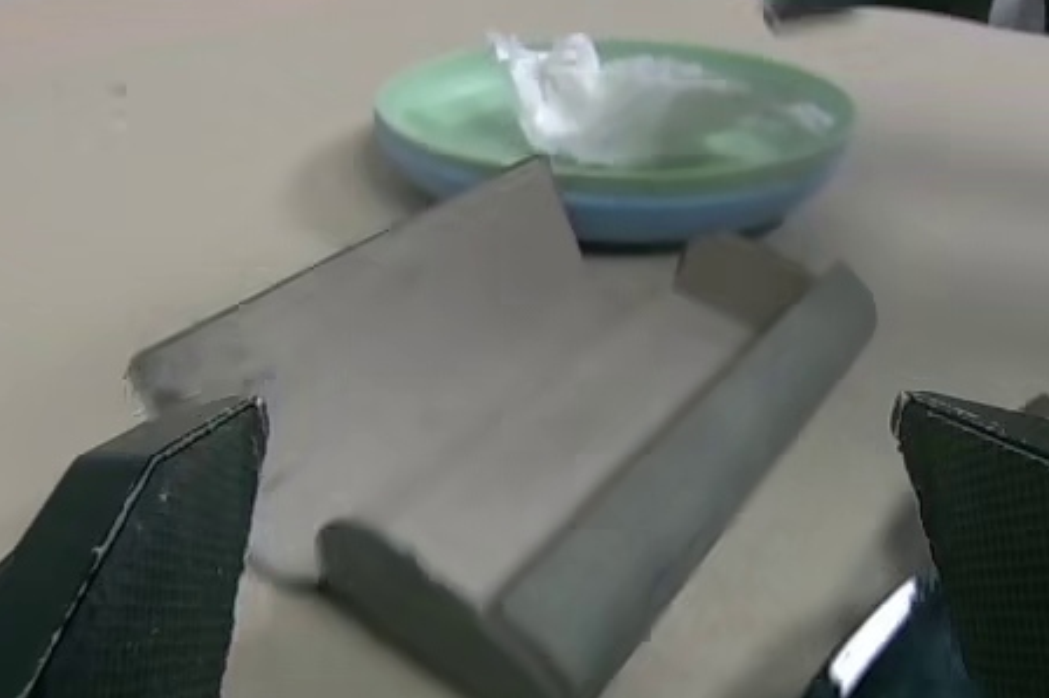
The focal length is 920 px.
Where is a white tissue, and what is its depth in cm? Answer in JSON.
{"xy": [586, 108], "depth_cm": 37.3}
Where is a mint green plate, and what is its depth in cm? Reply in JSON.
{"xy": [446, 108], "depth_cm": 40.8}
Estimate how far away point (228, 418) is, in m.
0.094
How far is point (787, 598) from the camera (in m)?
0.193
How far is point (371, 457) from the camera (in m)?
0.227
